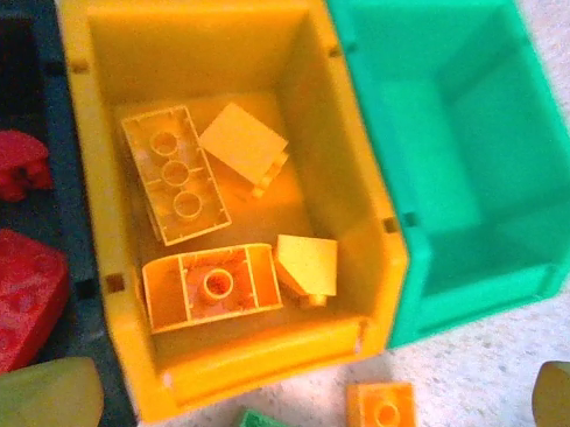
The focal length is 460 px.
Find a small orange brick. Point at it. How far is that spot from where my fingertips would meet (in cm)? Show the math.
Where the fingertips would meet: at (315, 385), depth ≈ 9.3 cm
Small orange brick: at (380, 406), depth ≈ 23.6 cm
Forward = object depth - fingertip depth = 23.6 - 9.3 = 14.3 cm
Right of the fingertips ≈ 3.6 cm
Down from the fingertips ≈ 6.4 cm
Straight-line distance = √(forward² + right² + down²) = √(14.3² + 3.6² + 6.4²) = 16.1 cm
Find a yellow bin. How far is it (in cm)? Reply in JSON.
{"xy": [149, 53], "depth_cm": 21.9}
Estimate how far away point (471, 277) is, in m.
0.258
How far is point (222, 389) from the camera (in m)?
0.204
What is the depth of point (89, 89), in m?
0.179
